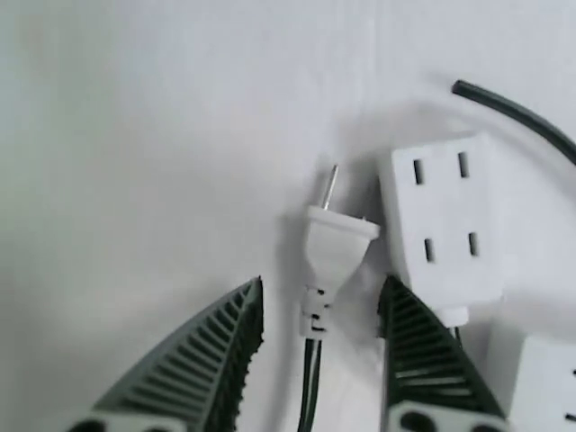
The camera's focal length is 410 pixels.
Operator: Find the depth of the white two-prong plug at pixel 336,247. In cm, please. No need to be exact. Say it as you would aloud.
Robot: Thirteen centimetres
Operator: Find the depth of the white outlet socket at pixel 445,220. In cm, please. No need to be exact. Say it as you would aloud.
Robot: Twelve centimetres
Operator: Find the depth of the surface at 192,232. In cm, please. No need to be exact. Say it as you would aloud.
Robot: Fourteen centimetres
